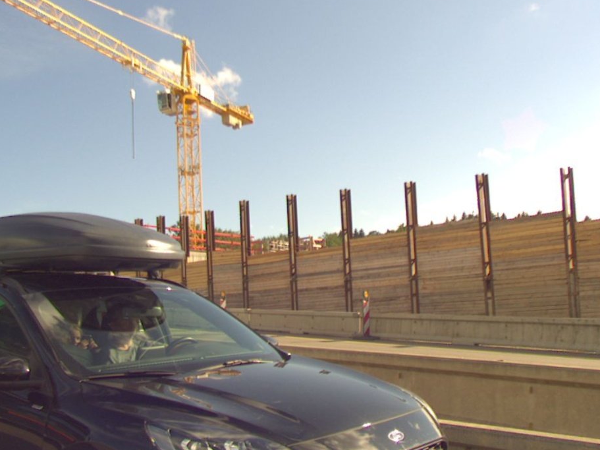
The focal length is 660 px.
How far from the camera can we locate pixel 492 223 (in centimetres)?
2553

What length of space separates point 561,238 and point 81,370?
72.6ft

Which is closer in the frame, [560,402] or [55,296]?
[55,296]

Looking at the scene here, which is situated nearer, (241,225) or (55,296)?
(55,296)

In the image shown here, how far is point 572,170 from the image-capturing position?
2420cm

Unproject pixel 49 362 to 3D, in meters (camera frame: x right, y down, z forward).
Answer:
(-1.88, 0.99, 4.74)

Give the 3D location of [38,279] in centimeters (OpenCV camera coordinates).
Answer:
(-179, 36, 439)

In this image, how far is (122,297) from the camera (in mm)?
4720

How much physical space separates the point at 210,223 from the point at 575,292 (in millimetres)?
18488

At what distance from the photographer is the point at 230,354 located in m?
4.44

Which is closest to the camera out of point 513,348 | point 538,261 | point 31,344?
point 31,344

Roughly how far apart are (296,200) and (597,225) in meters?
13.3

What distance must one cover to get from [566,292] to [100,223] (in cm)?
3346

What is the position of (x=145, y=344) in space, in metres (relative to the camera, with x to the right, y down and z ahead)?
(-1.17, 0.88, 4.85)

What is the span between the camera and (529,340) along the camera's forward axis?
54.6 ft

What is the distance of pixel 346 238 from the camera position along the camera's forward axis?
97.0ft

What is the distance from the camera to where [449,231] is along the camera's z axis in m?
26.6

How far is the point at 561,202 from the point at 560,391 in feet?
64.1

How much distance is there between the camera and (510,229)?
25.1m

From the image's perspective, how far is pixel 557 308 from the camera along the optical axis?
78.0 feet

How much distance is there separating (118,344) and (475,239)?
2241cm

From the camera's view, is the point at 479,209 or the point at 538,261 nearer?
the point at 538,261

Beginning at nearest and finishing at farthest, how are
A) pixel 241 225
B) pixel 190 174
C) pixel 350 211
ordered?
pixel 350 211 < pixel 241 225 < pixel 190 174
